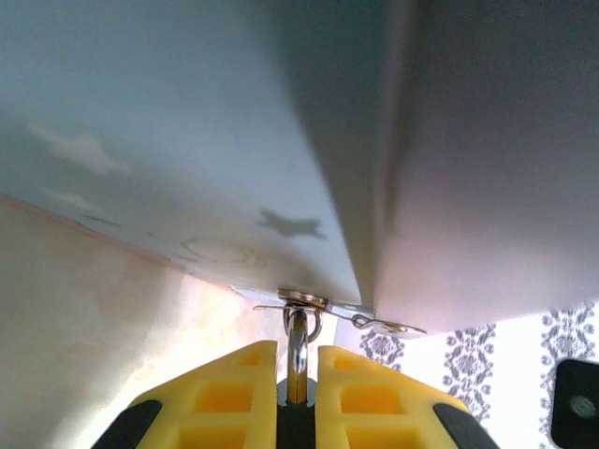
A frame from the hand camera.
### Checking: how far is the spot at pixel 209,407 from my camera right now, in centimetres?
The depth of the spot at pixel 209,407 is 7.1 centimetres.

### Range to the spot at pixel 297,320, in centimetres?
The depth of the spot at pixel 297,320 is 8.6 centimetres.

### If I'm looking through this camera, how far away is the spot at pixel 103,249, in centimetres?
The spot at pixel 103,249 appears at a camera distance of 8.1 centimetres.

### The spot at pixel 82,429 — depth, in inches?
The spot at pixel 82,429 appears at a camera distance of 3.3 inches.

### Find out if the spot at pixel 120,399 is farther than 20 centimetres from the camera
No.

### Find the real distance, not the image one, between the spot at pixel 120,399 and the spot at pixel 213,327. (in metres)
The distance separating the spot at pixel 120,399 and the spot at pixel 213,327 is roughly 0.050 metres.

